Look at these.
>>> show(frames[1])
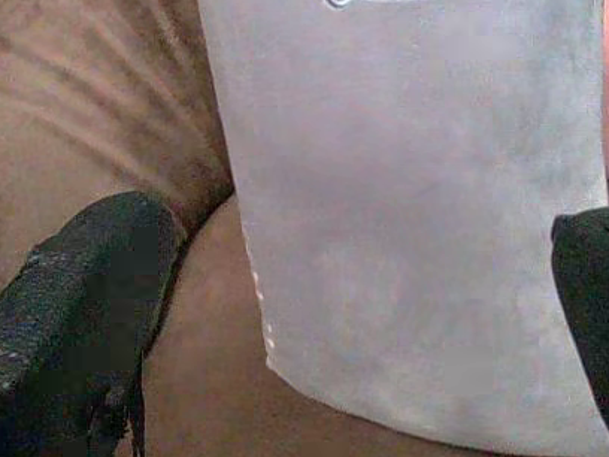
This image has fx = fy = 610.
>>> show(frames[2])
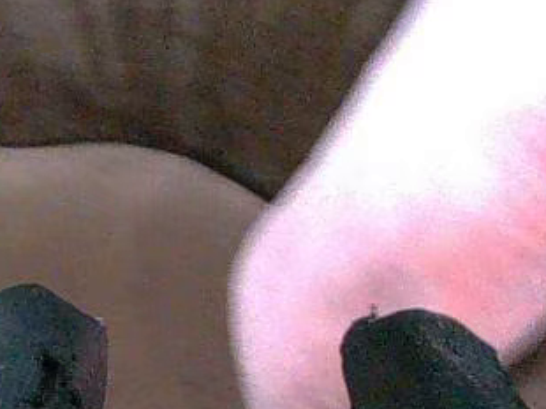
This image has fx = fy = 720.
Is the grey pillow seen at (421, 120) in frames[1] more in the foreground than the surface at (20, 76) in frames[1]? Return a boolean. True
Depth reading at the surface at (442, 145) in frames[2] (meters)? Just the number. 0.40
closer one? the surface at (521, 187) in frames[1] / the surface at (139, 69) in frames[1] surface at (521, 187) in frames[1]
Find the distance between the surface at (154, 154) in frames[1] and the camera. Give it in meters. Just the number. 0.62
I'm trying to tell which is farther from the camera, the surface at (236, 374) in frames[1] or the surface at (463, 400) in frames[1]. surface at (236, 374) in frames[1]
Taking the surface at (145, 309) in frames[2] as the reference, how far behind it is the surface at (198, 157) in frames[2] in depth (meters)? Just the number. 0.23
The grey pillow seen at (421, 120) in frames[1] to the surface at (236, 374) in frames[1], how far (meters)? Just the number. 0.33
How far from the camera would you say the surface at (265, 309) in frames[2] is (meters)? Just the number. 0.52
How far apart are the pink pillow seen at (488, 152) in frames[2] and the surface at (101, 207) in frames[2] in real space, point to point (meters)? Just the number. 0.44
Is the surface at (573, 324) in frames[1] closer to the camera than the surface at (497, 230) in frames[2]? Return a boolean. True
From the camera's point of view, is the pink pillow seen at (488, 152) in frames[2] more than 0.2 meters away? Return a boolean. True
